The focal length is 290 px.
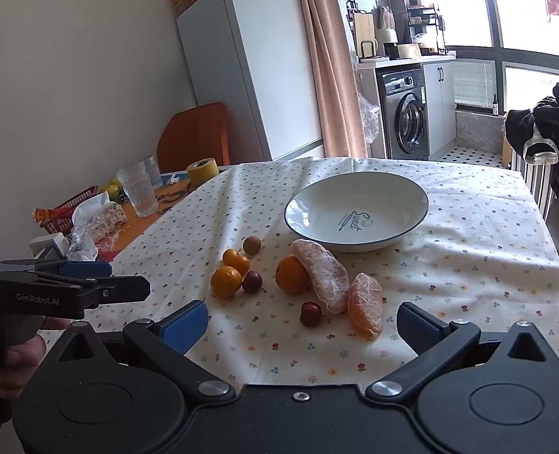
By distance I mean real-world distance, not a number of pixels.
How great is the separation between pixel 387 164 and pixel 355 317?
418mm

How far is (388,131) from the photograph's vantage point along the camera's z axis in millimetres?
1687

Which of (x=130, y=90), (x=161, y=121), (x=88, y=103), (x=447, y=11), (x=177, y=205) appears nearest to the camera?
(x=177, y=205)

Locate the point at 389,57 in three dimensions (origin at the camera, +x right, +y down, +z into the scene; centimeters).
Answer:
(75.1, -120.7, 172.6)

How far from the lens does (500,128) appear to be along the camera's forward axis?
1.987m

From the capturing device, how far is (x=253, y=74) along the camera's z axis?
1.068 metres

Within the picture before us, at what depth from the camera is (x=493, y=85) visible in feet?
6.337

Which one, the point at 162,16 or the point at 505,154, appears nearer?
the point at 162,16

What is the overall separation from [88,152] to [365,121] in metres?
1.454

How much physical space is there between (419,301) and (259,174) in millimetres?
513

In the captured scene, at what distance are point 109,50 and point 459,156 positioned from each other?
2705 mm

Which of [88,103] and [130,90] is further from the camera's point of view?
[130,90]

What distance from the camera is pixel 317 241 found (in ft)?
1.139

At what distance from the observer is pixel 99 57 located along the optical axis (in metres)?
1.059

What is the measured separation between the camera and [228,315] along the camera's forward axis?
12.97 inches

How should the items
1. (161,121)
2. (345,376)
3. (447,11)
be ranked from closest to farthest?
(345,376), (161,121), (447,11)

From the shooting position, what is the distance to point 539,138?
76.6cm

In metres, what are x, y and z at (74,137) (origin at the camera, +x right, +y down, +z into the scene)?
(-0.981, -0.422, 1.104)

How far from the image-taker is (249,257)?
42.1cm

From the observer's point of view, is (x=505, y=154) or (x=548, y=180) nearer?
(x=548, y=180)

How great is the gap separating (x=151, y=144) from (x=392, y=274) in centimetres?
142.9

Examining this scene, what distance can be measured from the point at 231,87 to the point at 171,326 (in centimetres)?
128.1

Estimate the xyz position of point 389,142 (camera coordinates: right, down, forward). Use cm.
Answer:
(69.1, -54.2, 172.4)
